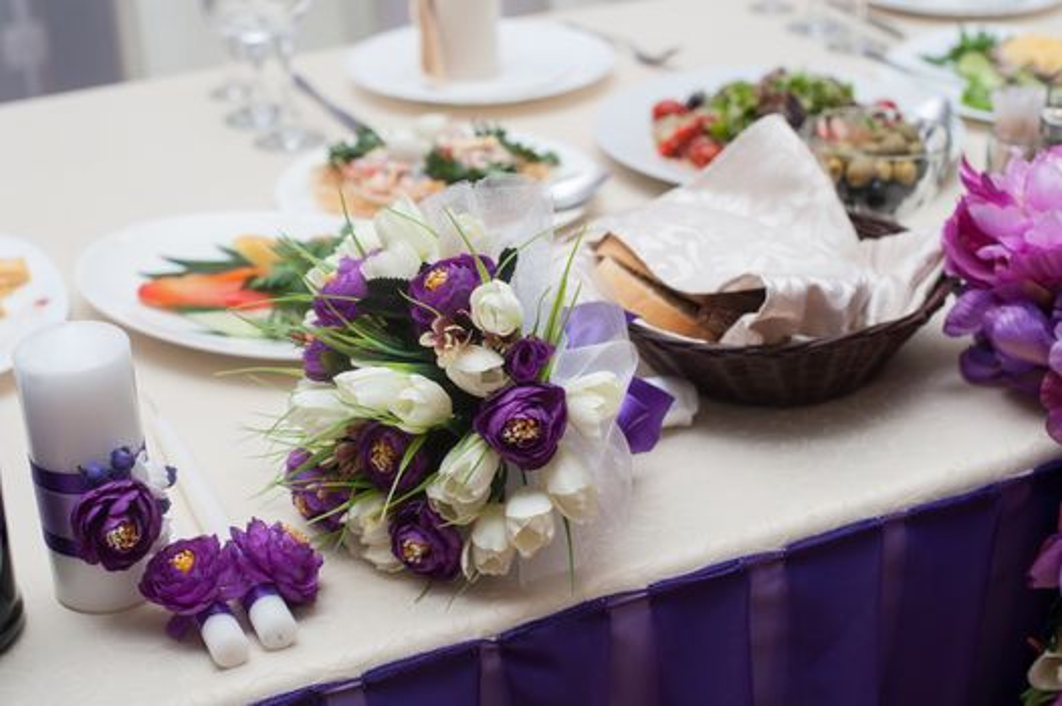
The span of the white pillar candle seen at (x=81, y=434) from edge to edge is 0.2 feet.
In reality, the bridal bouquet seen at (x=465, y=392) is 0.7 feet wide.
Checking the bridal bouquet seen at (x=465, y=392) against the napkin seen at (x=776, y=245), the farther from the camera turns out to be the napkin.
The depth of the white plate seen at (x=641, y=99) is 7.0 feet.
